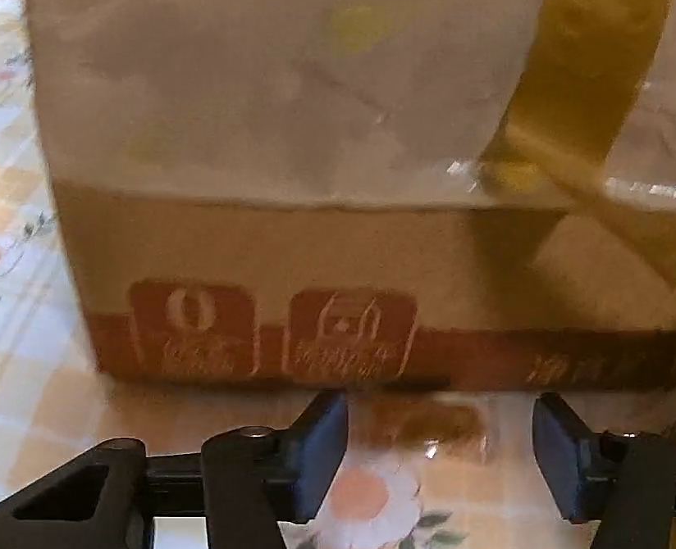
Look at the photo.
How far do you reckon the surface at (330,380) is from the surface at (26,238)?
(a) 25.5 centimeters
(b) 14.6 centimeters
(b) 14.6 centimeters
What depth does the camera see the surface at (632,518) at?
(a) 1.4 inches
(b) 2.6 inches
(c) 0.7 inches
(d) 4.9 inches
(b) 2.6 inches
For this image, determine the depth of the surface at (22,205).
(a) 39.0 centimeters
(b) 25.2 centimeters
(b) 25.2 centimeters
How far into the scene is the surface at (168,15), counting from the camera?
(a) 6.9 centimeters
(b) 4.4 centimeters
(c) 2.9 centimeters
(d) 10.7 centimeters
(d) 10.7 centimeters
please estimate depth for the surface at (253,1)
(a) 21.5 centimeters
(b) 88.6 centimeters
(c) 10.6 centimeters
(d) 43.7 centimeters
(c) 10.6 centimeters
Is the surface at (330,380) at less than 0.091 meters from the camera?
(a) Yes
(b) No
(b) No
